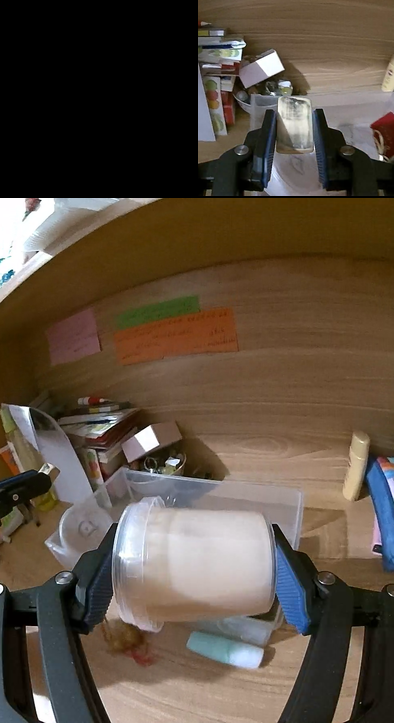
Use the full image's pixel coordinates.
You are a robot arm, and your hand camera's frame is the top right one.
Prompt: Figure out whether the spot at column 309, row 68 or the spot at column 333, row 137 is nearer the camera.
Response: The spot at column 333, row 137

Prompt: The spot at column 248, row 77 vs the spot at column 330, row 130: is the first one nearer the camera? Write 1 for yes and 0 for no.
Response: 0

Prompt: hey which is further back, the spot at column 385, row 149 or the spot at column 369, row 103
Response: The spot at column 369, row 103

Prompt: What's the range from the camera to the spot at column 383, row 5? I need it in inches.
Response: 13.4 inches

